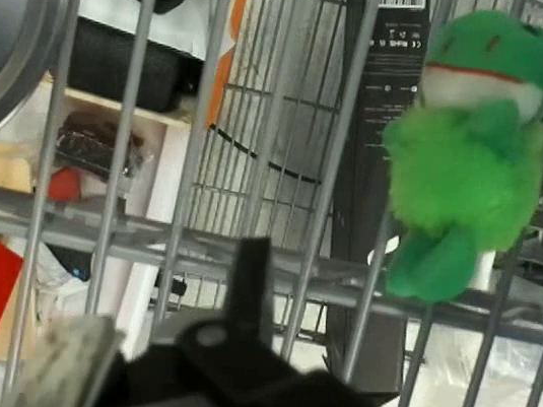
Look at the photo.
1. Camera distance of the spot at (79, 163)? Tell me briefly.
About 63.8 cm from the camera.
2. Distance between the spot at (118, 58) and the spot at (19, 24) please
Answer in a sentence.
They're about 41.8 cm apart.
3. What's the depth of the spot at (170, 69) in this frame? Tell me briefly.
Estimated at 59.0 cm.
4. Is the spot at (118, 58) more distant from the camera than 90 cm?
No
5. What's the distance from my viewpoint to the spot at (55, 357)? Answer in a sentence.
The spot at (55, 357) sits about 11.0 cm away.
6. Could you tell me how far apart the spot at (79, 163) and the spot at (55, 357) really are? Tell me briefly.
Straight line: 54.6 cm.
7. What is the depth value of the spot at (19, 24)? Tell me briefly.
18.5 cm from the camera.
